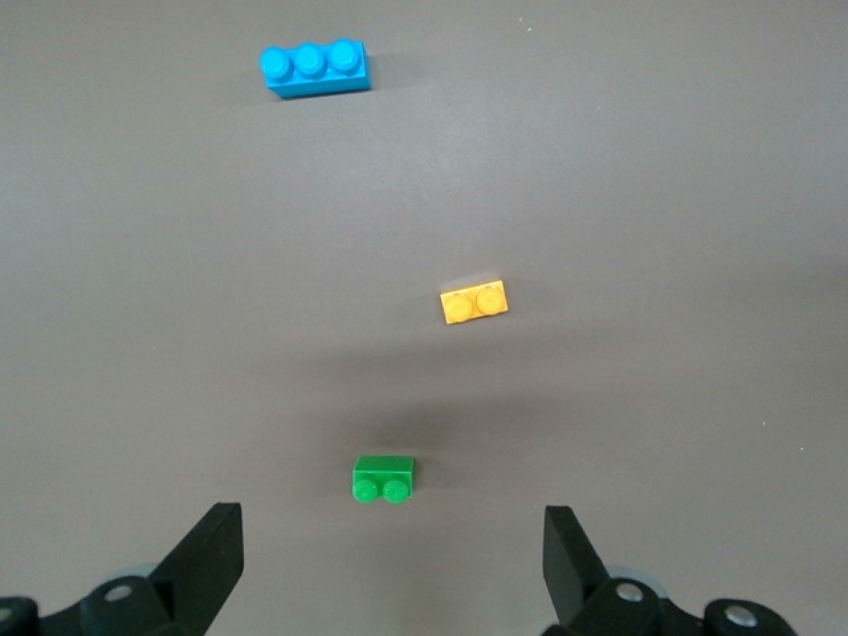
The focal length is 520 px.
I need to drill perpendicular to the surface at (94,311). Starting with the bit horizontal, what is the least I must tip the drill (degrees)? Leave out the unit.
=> 90
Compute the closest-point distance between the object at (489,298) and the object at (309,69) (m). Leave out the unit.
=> 0.209
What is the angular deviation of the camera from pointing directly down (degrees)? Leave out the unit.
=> 10
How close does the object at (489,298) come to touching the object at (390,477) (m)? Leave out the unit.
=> 0.163
